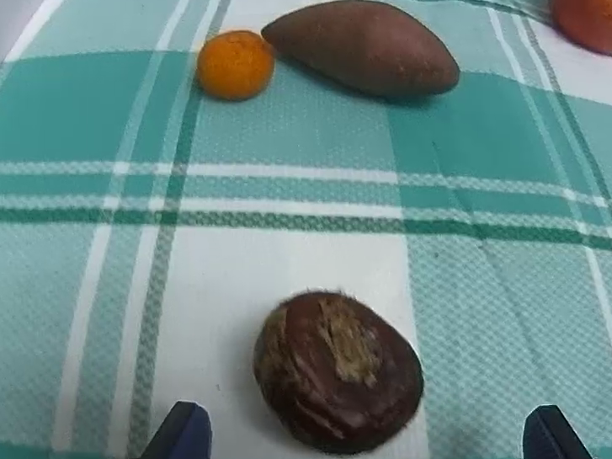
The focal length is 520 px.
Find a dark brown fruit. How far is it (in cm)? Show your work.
Location: (339, 372)
Endpoints: (271, 310), (396, 435)
Size in pixels = √((396 − 271)² + (435 − 310)²) = 177 px
Actual size ≈ 4.3 cm
Distance = focal length × actual size ÷ size in pixels = 520 × 4.3 ÷ 177 = 12.6 cm
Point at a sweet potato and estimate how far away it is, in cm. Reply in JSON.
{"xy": [363, 49], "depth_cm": 18.9}
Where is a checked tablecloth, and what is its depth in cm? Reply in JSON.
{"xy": [497, 156], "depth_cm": 20.4}
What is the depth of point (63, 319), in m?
0.14
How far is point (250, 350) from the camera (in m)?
0.14
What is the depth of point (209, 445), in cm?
11.0
